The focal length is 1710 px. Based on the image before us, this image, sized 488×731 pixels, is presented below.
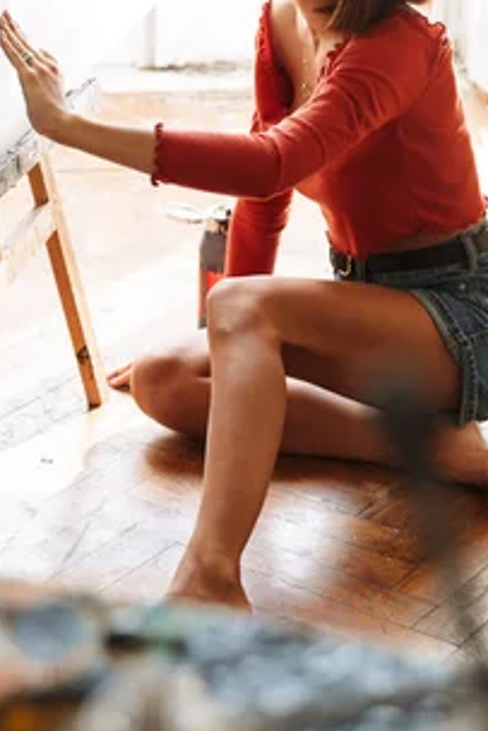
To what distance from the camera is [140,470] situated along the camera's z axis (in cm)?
228

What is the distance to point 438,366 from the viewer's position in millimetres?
2067

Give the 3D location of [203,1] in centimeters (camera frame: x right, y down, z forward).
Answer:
(-11, -96, 446)

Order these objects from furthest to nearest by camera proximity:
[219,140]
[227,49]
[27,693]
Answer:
[227,49], [219,140], [27,693]

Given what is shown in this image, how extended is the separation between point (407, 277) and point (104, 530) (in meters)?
0.49

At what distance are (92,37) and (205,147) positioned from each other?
0.63m

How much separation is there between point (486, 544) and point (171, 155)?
63 cm

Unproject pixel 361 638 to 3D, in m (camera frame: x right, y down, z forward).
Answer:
(0.13, 0.29, 1.87)

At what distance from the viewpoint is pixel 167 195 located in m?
3.50

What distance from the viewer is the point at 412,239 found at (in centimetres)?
211

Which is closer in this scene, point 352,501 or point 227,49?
point 352,501

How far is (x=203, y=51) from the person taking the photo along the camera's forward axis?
4494 millimetres

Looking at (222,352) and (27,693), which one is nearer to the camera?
(27,693)

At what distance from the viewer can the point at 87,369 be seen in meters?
2.46

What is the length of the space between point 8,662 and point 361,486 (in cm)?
143

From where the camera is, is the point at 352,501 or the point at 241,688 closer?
the point at 241,688

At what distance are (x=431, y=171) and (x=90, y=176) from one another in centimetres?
165

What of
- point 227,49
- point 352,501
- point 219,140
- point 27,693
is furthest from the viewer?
point 227,49

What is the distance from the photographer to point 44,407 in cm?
248

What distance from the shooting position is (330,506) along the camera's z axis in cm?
218

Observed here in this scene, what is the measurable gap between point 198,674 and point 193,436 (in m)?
1.56

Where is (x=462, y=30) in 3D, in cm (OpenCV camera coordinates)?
(59, -90, 458)

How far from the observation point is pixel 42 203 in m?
2.33
